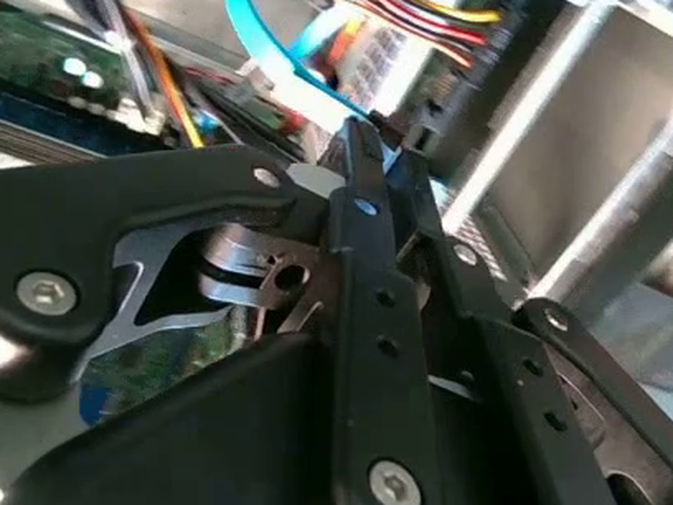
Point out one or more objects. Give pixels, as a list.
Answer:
- looped light-blue cable (272,9)

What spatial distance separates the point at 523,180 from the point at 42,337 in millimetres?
262

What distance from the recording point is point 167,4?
314 millimetres

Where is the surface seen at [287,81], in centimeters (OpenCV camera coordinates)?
(-1.2, -4.3, 16.2)

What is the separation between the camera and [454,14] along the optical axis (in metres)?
0.175

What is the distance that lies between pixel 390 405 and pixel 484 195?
10.25 inches

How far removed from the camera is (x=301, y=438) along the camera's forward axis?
74 millimetres

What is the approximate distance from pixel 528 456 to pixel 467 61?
0.131 meters

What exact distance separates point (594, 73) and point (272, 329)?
0.698 feet

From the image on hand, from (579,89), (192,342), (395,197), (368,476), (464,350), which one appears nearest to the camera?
(368,476)

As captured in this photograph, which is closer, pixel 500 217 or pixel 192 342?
pixel 500 217

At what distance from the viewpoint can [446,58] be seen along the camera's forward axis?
194mm

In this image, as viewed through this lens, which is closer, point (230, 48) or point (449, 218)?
point (449, 218)

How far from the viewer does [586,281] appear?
22.3 cm

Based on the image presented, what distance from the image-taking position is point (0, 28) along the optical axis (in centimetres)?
29.5

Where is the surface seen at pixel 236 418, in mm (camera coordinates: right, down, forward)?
(-11, 18, 73)

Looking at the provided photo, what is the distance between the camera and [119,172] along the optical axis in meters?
0.095

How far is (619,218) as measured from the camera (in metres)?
0.214
